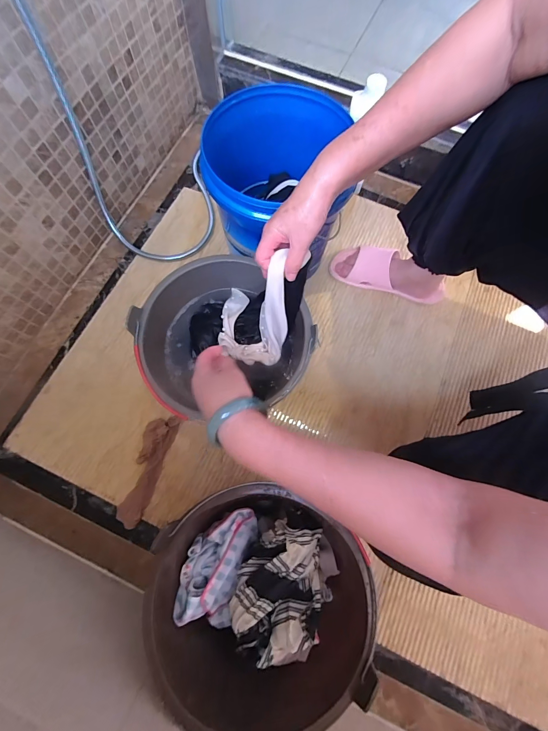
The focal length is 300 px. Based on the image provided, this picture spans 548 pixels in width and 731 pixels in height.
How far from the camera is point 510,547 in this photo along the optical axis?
19.0cm

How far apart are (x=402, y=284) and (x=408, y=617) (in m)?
0.60

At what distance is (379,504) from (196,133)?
3.109 feet

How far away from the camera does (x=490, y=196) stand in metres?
0.35

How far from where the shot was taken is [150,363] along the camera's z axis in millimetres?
502

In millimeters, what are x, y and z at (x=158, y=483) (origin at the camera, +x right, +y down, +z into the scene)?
(-206, 210, 539)

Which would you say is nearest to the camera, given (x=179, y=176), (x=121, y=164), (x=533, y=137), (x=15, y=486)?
(x=533, y=137)

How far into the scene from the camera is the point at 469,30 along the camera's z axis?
262 mm

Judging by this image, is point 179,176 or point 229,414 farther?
point 179,176

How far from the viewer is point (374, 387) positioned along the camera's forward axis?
0.60 meters

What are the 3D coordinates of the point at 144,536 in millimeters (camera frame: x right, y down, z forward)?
(-222, 293, 520)

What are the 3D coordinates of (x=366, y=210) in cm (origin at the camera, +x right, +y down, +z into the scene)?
(21.9, -36.9, 72.1)

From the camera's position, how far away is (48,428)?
1.804 ft

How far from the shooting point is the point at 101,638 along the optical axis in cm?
37.6

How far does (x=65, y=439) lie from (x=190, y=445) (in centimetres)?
22.3

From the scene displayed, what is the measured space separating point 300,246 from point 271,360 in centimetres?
19.1

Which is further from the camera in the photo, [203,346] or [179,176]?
[179,176]

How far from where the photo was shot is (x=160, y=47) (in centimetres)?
60.6

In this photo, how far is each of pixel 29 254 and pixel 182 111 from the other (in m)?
0.51

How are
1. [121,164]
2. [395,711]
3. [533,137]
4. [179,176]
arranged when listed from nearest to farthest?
[533,137] → [395,711] → [121,164] → [179,176]

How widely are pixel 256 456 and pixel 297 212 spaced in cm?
27.0

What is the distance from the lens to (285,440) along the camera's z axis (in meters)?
0.28

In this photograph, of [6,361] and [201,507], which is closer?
[201,507]
